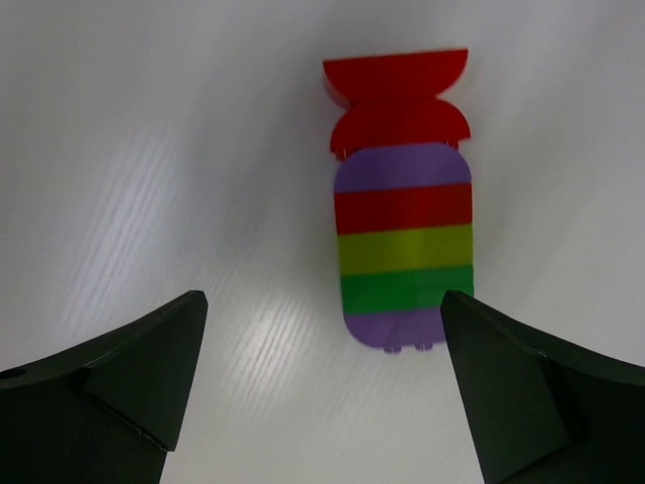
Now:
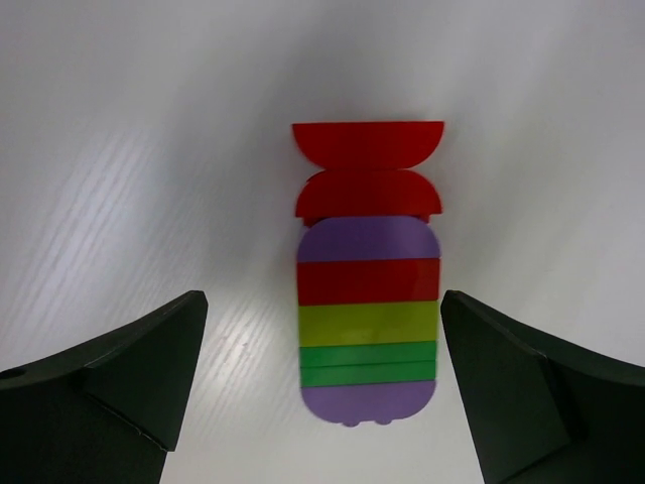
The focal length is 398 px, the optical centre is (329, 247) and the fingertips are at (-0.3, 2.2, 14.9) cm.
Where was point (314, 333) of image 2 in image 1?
[354, 261]
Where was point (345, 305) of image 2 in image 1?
[382, 232]
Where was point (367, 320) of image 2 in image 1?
[404, 246]
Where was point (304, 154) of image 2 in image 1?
[336, 90]
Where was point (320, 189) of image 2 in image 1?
[353, 121]
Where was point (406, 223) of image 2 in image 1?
[436, 149]
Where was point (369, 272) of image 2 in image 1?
[403, 199]
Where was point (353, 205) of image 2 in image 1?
[384, 135]
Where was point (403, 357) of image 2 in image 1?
[441, 281]
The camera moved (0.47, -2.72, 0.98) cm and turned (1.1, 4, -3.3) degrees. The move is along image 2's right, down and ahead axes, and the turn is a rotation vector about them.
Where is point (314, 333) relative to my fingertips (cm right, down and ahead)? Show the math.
In image 1: (354, 261)
Lens distortion: small
With the camera's turn undone = (354, 261) rotated by (-1.1, -4, 3.3) degrees = (325, 269)
Disparity in y = 269 - 333 = -64 px
Pixels from centre = 269 - 247 = 22 px
Depth = (focal length · move down - pixels from centre · move ahead) / disparity = (398 · (-2.72) - 22 · 0.98) / (-64) = (-1082.56 - 21.56) / (-64) = -1104.12 / (-64) = 17.3 cm
Right of the camera = (x - centre x) · depth / focal length = (314 - 329) · 17.3 / 398 = -0.7 cm
Down from the camera = (y - centre y) · depth / focal length = (333 - 247) · 17.3 / 398 = 3.7 cm
From the fingertips = (right, down, depth) - fingertips = (-0.7, 3.7, 17.3) - (-0.3, 2.2, 14.9) = (-0.4, 1.5, 2.4) cm
Between the fingers? no
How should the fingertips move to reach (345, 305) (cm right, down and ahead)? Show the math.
In image 1: (382, 232)
Lens distortion: small
With the camera's turn undone = (382, 232) rotated by (-1.1, -4, 3.3) degrees = (354, 242)
Disparity in y = 242 - 305 = -63 px
Pixels from centre = 242 - 247 = -5 px
Depth = (focal length · move down - pixels from centre · move ahead) / disparity = (398 · (-2.72) - (-5) · 0.98) / (-63) = (-1082.56 - (-4.9)) / (-63) = -1077.66 / (-63) = 17.1 cm
Right of the camera = (x - centre x) · depth / focal length = (345 - 329) · 17.1 / 398 = 0.7 cm
Down from the camera = (y - centre y) · depth / focal length = (305 - 247) · 17.1 / 398 = 2.5 cm
From the fingertips = (right, down, depth) - fingertips = (0.7, 2.5, 17.1) - (-0.3, 2.2, 14.9) = (1.0, 0.3, 2.2) cm
Between the fingers? no
